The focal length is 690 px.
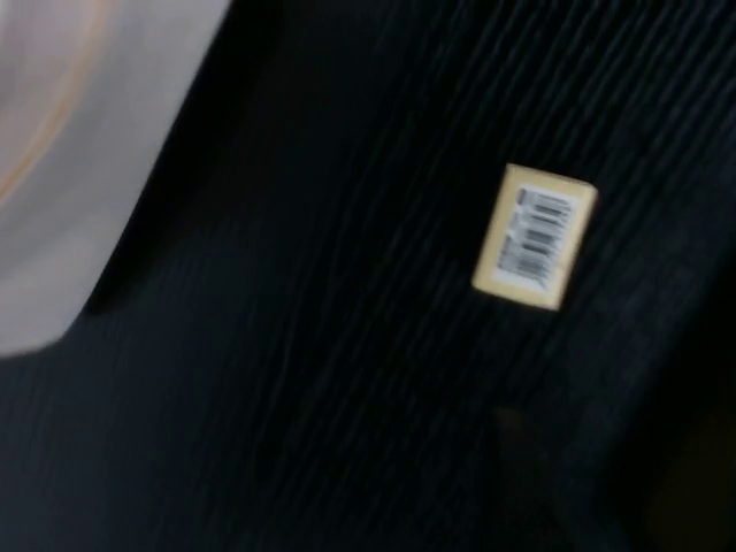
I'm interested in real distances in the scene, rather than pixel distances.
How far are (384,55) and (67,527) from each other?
0.19m

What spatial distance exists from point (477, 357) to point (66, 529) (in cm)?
15.9

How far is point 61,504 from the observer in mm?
244

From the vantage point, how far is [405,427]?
0.689 feet

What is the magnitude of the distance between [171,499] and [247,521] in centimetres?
2.7

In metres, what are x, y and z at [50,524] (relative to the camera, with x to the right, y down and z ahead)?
(-0.111, 0.085, 0.247)

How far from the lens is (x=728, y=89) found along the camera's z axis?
178 mm

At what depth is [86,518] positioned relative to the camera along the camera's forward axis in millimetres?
244

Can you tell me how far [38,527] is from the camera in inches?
9.76

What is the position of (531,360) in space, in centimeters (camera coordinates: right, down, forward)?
(4.8, 2.2, 19.9)

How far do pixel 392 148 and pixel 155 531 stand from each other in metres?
0.15

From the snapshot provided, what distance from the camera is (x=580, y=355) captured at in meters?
0.20

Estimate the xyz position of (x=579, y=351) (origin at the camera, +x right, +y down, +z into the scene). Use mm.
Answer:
(61, 19, 196)

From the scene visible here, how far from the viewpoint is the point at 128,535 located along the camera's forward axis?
24.2 centimetres

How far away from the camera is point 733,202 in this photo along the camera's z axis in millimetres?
183

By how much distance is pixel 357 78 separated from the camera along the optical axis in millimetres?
193
